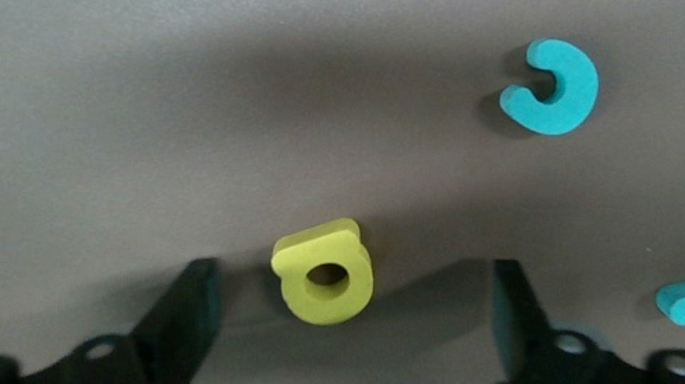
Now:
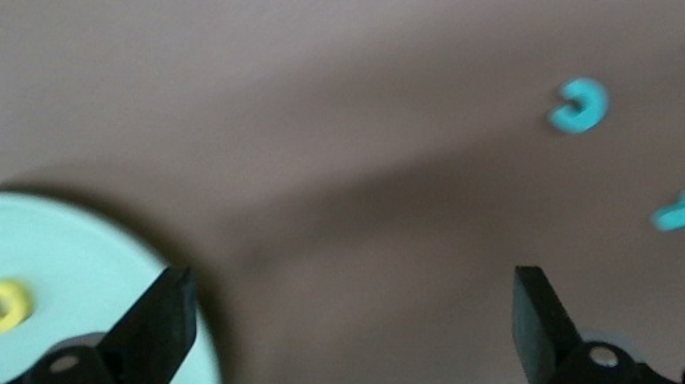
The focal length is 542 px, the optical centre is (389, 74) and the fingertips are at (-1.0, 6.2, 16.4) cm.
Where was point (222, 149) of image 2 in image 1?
out of view
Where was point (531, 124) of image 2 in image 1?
[472, 108]
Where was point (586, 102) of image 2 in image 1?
[562, 85]
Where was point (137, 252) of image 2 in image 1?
out of view
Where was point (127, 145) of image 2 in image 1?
out of view
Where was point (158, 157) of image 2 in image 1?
out of view
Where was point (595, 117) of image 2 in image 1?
[577, 113]
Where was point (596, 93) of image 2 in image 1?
[577, 71]
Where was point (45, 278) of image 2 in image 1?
out of view
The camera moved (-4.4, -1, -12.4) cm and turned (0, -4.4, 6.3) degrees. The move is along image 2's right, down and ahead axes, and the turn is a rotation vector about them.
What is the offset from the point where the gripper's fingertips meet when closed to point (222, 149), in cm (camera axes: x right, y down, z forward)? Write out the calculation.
Match in image 1: out of view, so can't triangulate
Estimated depth ≈ 26.6 cm
Right of the camera = (x - centre x) × depth / focal length = (222 - 389) × 26.6 / 542 = -8.2 cm
Down from the camera = (y - centre y) × depth / focal length = (149 - 74) × 26.6 / 542 = 3.7 cm
From the fingertips = (right, down, depth) - fingertips = (-8.2, 3.7, 26.6) - (-1.0, 6.2, 16.4) = (-7.2, -2.5, 10.2) cm
Would closing now pinch that exact spot? no
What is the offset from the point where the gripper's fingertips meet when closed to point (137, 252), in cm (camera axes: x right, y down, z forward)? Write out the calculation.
Match in image 1: out of view, so can't triangulate
Estimated depth ≈ 24.2 cm
Right of the camera ≈ -11.4 cm
Down from the camera ≈ 8.1 cm
From the fingertips = (right, down, depth) - fingertips = (-11.4, 8.1, 24.2) - (-1.0, 6.2, 16.4) = (-10.4, 1.9, 7.8) cm
Would closing now pinch that exact spot? no
